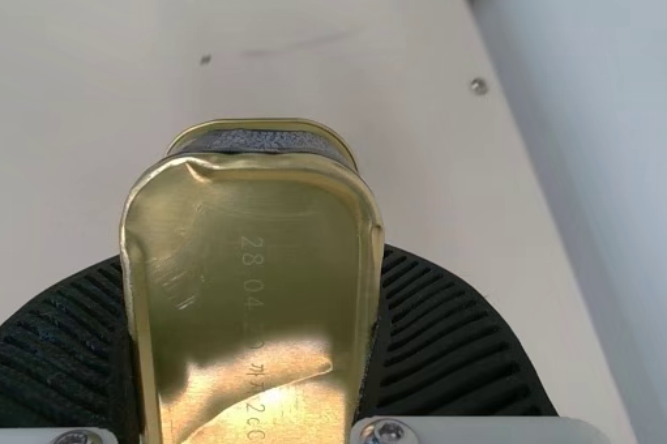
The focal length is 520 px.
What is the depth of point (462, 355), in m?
0.085
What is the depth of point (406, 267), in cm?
11.1
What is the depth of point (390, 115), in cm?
37.3
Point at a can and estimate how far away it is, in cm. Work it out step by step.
Location: (251, 234)
Edge pixels: (131, 335), (371, 335)
Size in the image = 371 - 131 = 240 px
Real size ≈ 4.5 cm
Depth = focal length × real size / size in the image = 520 × 4.5 / 240 = 9.8 cm
